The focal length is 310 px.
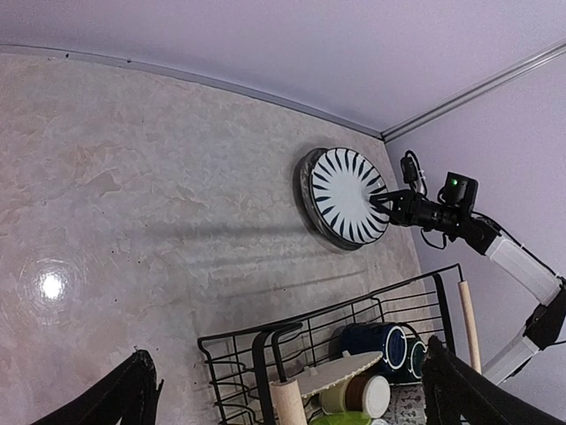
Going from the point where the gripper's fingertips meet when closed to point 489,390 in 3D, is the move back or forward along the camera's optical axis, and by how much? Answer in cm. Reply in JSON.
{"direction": "back", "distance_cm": 3.6}

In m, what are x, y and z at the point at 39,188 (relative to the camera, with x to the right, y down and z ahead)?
(-0.275, -0.028, 0.276)

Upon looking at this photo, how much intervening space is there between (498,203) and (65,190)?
93.4cm

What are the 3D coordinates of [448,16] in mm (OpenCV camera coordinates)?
(315, -376, 456)

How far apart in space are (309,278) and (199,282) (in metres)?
0.20

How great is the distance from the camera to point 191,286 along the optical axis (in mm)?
373

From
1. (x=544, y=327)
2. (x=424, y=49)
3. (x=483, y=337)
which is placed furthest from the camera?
(x=483, y=337)

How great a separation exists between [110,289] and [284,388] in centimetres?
22.7

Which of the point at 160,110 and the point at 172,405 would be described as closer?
the point at 172,405

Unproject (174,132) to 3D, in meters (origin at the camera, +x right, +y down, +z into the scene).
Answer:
(-0.158, -0.117, 0.425)

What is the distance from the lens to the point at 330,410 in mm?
377

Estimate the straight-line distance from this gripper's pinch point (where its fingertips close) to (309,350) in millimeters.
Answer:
405

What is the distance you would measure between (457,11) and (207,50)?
47.3 centimetres

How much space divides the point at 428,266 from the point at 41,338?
0.93 meters

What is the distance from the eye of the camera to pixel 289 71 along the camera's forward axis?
1.886ft

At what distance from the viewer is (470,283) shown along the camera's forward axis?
76.5 cm

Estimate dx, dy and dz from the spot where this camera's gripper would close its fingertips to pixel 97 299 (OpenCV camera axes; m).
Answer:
(-0.203, 0.043, 0.195)

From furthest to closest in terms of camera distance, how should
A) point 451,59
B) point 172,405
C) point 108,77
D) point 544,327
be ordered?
point 451,59
point 544,327
point 108,77
point 172,405

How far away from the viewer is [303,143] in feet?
2.04

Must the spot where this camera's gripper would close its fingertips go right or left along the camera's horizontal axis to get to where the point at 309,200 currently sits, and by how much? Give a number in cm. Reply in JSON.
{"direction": "right", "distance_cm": 4.4}

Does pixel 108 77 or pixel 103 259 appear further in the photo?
pixel 108 77

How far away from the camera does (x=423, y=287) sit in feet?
2.61

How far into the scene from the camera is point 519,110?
0.66 m

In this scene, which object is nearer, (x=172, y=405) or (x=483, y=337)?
(x=172, y=405)

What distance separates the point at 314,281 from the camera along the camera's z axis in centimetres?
52.0

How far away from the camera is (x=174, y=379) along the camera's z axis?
0.32m

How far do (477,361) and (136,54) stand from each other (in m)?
0.78
